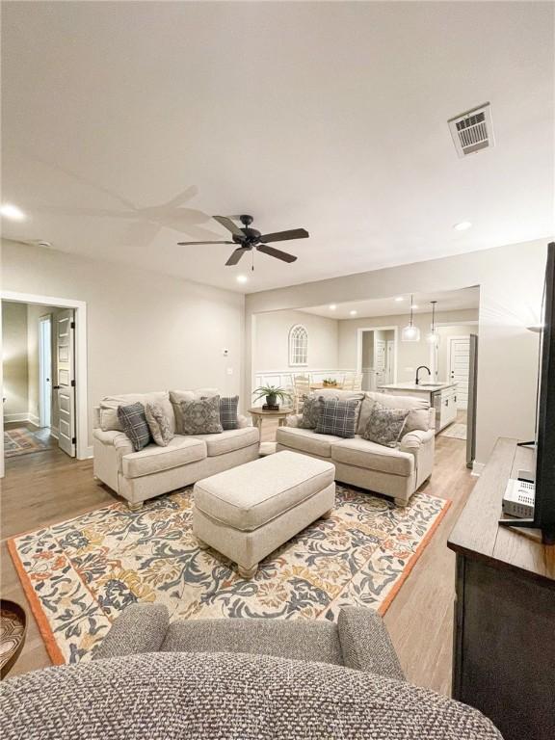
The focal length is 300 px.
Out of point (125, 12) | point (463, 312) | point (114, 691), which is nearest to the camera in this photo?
point (114, 691)

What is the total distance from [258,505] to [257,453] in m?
2.07

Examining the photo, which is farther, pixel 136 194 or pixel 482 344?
pixel 482 344

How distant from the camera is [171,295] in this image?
203 inches

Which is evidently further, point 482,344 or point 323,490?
point 482,344

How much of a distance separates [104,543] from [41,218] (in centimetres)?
309

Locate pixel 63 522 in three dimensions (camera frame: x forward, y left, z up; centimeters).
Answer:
(257, 181, -129)

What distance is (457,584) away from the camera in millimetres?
986

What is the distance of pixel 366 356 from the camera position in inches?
410

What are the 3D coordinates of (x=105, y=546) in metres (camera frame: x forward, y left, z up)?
(2.25, 1.27, -1.30)

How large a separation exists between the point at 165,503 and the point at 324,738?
2.94 m

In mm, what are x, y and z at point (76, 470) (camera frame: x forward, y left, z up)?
(3758, 2480, -1243)

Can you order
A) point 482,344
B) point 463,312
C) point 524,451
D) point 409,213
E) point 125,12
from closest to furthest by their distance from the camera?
point 125,12
point 524,451
point 409,213
point 482,344
point 463,312

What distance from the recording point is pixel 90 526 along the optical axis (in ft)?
8.23

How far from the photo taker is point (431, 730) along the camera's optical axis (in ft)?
1.14

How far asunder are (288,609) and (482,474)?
4.13ft

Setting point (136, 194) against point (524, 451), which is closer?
point (524, 451)

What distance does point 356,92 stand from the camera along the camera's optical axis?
160cm

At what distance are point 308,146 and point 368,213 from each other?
1.12m

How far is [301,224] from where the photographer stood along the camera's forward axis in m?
3.17

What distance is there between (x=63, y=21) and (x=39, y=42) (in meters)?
0.19

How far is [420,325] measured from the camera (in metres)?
8.24

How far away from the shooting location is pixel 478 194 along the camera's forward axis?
2.52 meters
